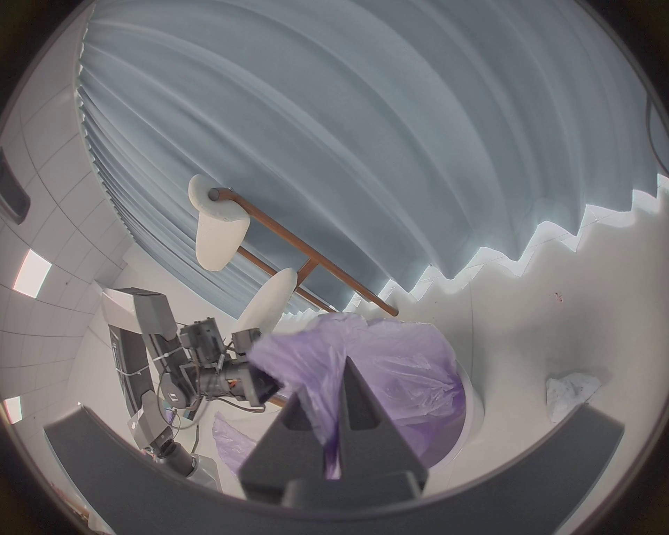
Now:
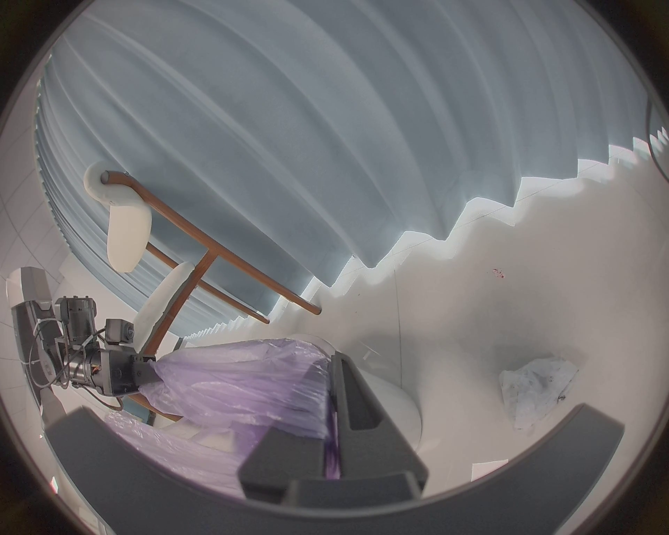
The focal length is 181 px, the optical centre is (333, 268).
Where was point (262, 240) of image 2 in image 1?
[348, 246]
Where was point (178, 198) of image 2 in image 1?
[272, 207]
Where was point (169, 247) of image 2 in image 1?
[258, 249]
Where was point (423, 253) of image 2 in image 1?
[496, 269]
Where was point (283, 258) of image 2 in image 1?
[365, 263]
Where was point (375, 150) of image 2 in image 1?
[468, 181]
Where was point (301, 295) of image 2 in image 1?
[379, 296]
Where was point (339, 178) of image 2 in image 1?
[433, 203]
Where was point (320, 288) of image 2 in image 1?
[395, 291]
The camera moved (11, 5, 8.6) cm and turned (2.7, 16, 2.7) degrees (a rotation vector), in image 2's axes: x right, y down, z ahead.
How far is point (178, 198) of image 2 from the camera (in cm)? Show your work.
Same point in image 1: (272, 207)
Lens distortion: too large to triangulate
Estimated depth ≈ 44.4 cm
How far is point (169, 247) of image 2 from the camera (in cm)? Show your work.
Same point in image 1: (258, 249)
Lens distortion: too large to triangulate
Estimated depth ≈ 55.0 cm
